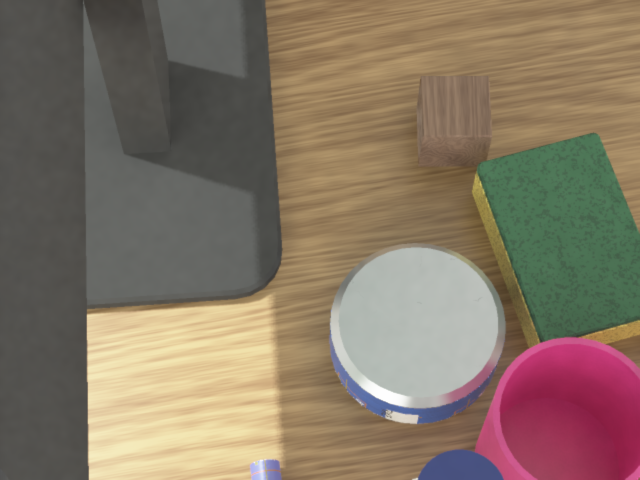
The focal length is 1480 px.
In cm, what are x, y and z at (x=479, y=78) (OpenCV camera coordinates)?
(8.3, -8.4, 76.5)

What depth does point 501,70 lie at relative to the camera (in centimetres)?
80.8

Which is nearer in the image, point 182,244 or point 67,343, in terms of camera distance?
point 67,343

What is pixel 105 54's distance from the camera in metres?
0.682

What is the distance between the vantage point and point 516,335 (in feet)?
2.452

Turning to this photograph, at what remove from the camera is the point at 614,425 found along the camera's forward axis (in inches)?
27.91

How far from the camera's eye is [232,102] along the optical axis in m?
0.788

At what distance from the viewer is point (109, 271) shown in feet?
2.460

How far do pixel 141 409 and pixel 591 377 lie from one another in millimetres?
220

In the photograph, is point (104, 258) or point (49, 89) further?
point (104, 258)

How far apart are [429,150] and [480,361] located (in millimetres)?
123

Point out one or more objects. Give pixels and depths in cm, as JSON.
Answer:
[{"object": "can", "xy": [416, 333], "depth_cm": 71.0}, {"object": "sponge", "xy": [563, 240], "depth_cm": 73.3}]

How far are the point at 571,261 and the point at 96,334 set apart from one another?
0.789 feet

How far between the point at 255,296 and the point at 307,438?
0.079 metres

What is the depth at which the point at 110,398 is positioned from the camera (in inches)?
28.88

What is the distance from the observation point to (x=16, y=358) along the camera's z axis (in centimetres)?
43.0

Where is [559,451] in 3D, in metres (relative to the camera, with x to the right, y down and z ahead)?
(0.116, 0.103, 0.719)
